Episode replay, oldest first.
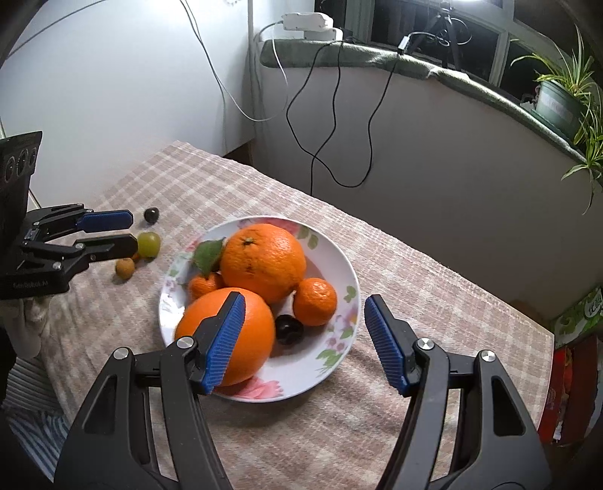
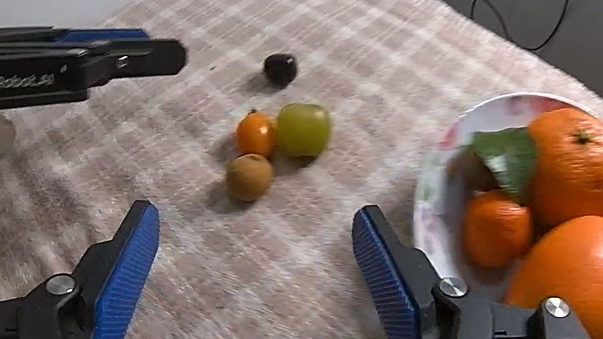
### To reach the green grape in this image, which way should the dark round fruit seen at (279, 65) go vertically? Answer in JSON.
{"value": "down"}

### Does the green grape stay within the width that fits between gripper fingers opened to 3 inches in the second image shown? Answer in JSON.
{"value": true}

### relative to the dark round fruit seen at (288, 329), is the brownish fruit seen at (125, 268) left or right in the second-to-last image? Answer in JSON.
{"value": "left"}

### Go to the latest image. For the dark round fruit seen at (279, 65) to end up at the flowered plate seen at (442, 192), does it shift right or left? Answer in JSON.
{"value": "right"}

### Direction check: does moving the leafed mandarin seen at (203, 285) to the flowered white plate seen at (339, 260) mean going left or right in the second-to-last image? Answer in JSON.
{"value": "right"}

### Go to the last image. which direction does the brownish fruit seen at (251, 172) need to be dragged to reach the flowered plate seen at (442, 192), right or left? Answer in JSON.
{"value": "right"}

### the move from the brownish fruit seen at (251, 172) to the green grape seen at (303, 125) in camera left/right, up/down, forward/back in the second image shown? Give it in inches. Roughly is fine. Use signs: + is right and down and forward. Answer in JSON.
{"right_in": 1, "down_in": -1, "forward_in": 1}

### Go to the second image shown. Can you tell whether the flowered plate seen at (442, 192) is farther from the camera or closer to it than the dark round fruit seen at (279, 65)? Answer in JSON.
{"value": "closer"}

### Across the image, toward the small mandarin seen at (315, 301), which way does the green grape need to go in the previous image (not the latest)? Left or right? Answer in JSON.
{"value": "right"}

